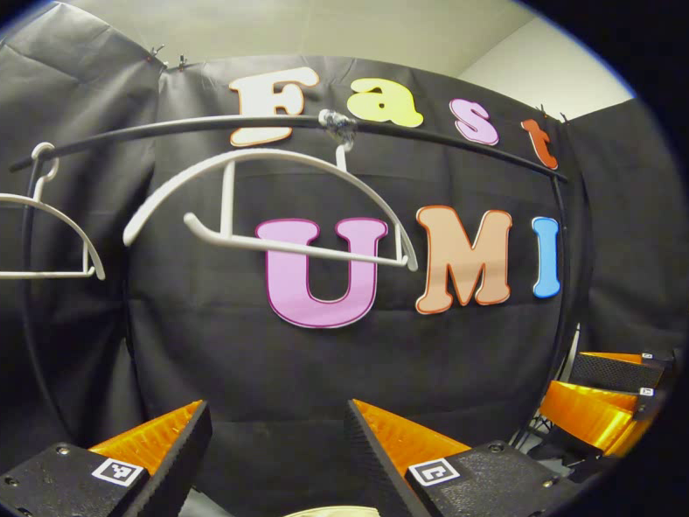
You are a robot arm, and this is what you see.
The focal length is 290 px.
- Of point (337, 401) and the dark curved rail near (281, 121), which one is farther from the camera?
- Point (337, 401)
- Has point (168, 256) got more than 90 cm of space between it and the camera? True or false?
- False
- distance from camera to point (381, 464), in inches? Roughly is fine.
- 3 in
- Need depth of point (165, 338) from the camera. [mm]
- 542 mm
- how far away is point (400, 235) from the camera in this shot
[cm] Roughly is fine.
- 44 cm
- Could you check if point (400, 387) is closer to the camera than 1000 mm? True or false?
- True
